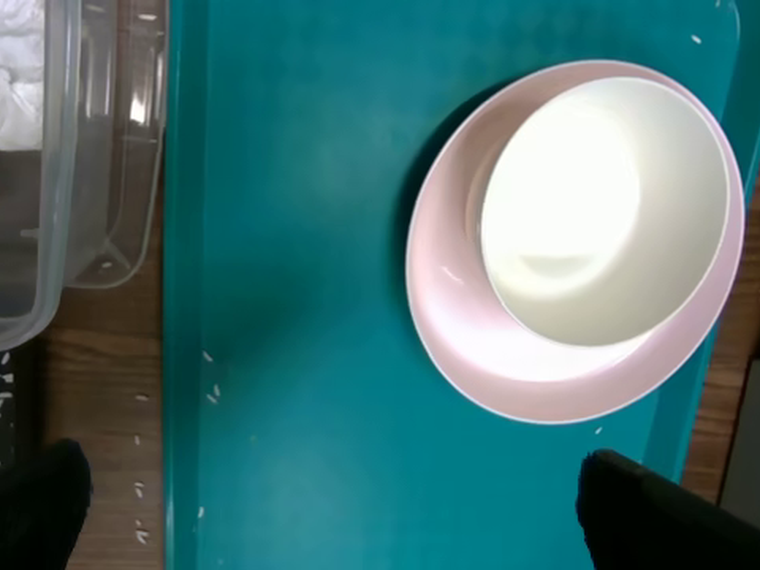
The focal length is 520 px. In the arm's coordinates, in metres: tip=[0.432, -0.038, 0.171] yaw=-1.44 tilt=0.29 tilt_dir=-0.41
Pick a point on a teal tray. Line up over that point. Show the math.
Teal tray: at (301, 238)
Where the gripper would land: (281, 282)
Gap right in the picture ≈ 0.010 m
Gap up in the picture ≈ 0.023 m
Picture right, in the arm's axes = (cos(yaw), sin(yaw)) = (cos(-1.44), sin(-1.44)) = (0.130, -0.991)
Picture up, in the arm's axes = (-sin(yaw), cos(yaw)) = (0.991, 0.130)
Move = gap right * picture right + gap up * picture up = 0.010 * (0.130, -0.991) + 0.023 * (0.991, 0.130) = (0.024, -0.007) m
New position = tip + move = (0.432, -0.038) + (0.024, -0.007) = (0.456, -0.045) m
Distance to move = sqrt(0.024^2 + (-0.007)^2) = 0.025 m
Lined up before moving (within 0.02 m)? 0.025 >= 0.02, so no
